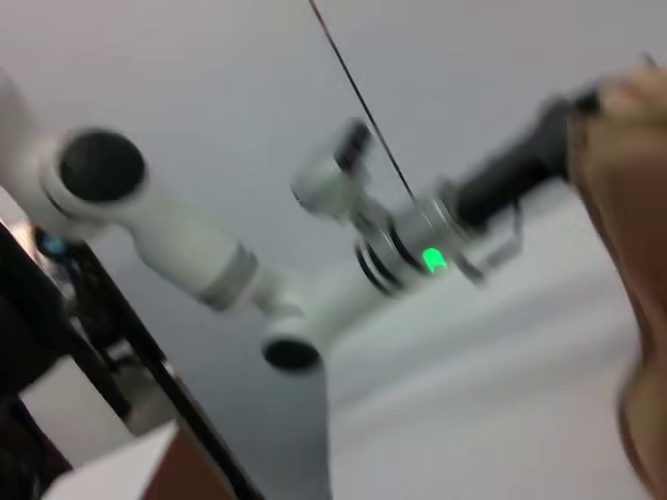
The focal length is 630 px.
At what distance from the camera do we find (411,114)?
2.748ft

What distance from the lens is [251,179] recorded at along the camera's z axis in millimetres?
863

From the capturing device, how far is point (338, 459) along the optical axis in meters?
0.577

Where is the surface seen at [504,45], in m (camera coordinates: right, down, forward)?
(0.210, -0.264, 0.812)

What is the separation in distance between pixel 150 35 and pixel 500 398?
62.0 cm

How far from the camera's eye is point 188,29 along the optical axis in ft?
2.673

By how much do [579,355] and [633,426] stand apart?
0.195 meters

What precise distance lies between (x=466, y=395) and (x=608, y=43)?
0.516 metres

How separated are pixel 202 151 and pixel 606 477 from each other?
0.639 metres

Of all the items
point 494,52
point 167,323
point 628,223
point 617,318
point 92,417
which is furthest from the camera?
point 92,417

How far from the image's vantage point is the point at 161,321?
0.906 meters

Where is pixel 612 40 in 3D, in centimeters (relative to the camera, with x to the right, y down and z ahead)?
(34.3, -26.8, 80.6)

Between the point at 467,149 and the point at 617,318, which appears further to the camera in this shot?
the point at 467,149

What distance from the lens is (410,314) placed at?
2.582ft

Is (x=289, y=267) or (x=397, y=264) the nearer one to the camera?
(x=397, y=264)

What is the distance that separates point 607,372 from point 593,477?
0.362ft

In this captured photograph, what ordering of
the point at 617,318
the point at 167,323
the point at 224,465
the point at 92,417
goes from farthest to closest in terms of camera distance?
the point at 92,417
the point at 224,465
the point at 167,323
the point at 617,318

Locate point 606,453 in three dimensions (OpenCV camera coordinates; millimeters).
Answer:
(173, 132, 416)

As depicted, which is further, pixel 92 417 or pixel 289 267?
pixel 92 417

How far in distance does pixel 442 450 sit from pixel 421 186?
43.4 centimetres

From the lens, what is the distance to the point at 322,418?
37.21 inches

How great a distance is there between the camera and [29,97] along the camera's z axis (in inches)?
33.10

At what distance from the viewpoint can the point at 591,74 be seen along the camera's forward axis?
2.682 ft
